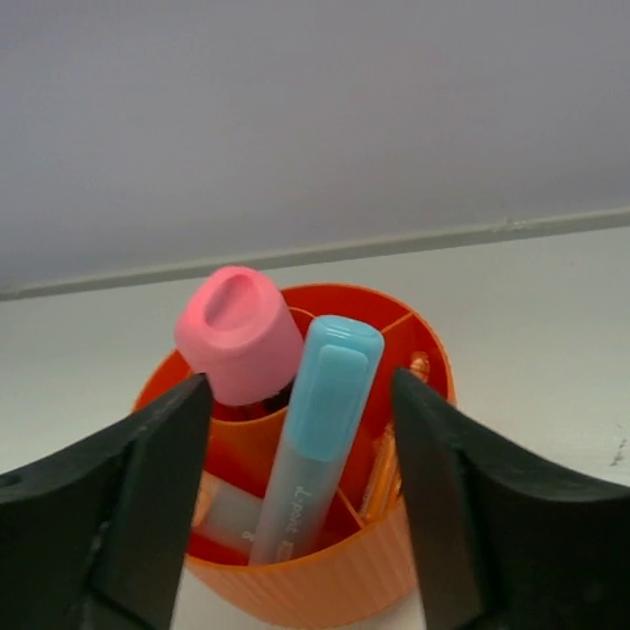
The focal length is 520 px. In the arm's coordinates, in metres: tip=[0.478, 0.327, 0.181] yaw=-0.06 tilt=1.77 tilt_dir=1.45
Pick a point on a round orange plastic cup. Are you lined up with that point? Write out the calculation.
Round orange plastic cup: at (360, 571)
Where the gripper would land if lowered straight down: (318, 426)
Error right in the image ≈ -0.005 m (as if seen from straight overhead; perspective puts the point's pixel right of the landing spot)
Error up in the image ≈ -0.012 m
Image right, in the arm's axes = (cos(yaw), sin(yaw)) = (cos(-0.06), sin(-0.06)) = (0.998, -0.060)
Image up, in the arm's axes = (-sin(yaw), cos(yaw)) = (0.060, 0.998)
Move = error right * image right + error up * image up = -0.005 * (0.998, -0.060) + (-0.012) * (0.060, 0.998) = (-0.006, -0.012) m
New position = tip + move = (0.478, 0.327) + (-0.006, -0.012) = (0.472, 0.315) m
Length of the move = sqrt((-0.006)^2 + (-0.012)^2) = 0.013 m
Lined up (within 0.02 m)? 0.013 < 0.02, so yes
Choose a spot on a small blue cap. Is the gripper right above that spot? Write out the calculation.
Small blue cap: at (343, 348)
Where the gripper would land if lowered straight down: (318, 426)
Error right in the image ≈ 0.014 m
Error up in the image ≈ 0.009 m
Image right, in the arm's axes = (cos(yaw), sin(yaw)) = (cos(-0.06), sin(-0.06)) = (0.998, -0.060)
Image up, in the arm's axes = (-sin(yaw), cos(yaw)) = (0.060, 0.998)
Move = error right * image right + error up * image up = 0.014 * (0.998, -0.060) + 0.009 * (0.060, 0.998) = (0.015, 0.008) m
New position = tip + move = (0.478, 0.327) + (0.015, 0.008) = (0.493, 0.335) m
Length of the move = sqrt(0.015^2 + 0.008^2) = 0.017 m
Lined up (within 0.02 m)? 0.017 < 0.02, so yes
